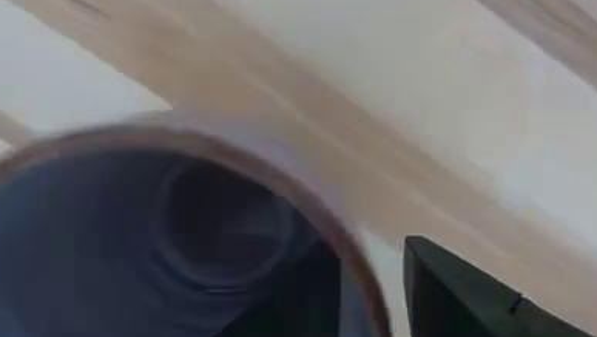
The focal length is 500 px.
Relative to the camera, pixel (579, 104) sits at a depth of 17.5 cm.
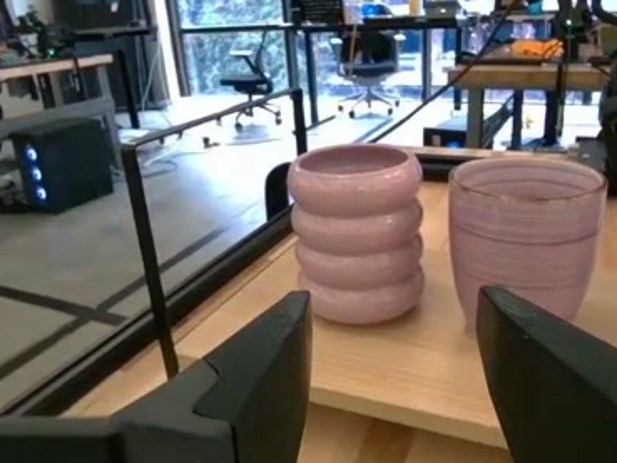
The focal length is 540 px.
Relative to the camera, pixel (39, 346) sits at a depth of 184.2 cm.
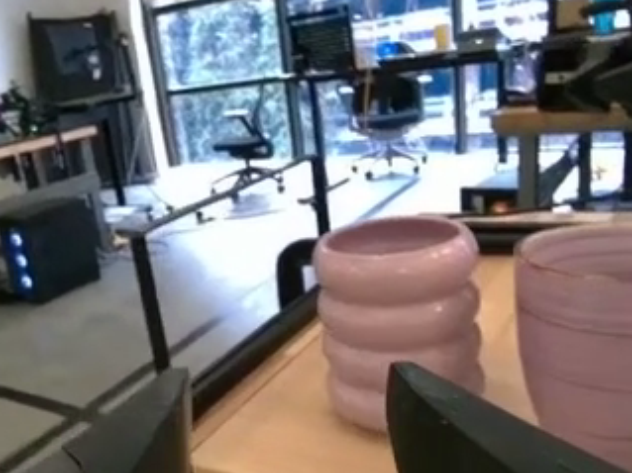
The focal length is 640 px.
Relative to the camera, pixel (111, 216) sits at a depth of 368.2 cm.
